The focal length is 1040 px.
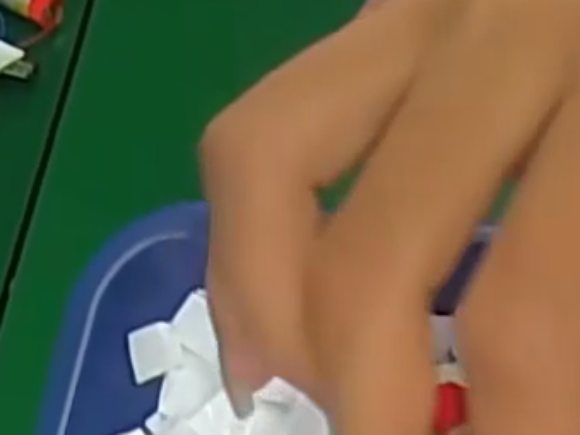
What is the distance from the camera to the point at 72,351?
31.8 cm

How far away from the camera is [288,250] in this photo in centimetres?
15.4

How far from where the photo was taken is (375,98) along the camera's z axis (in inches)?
6.10

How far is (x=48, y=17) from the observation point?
0.402 m

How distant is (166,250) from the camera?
1.055 feet
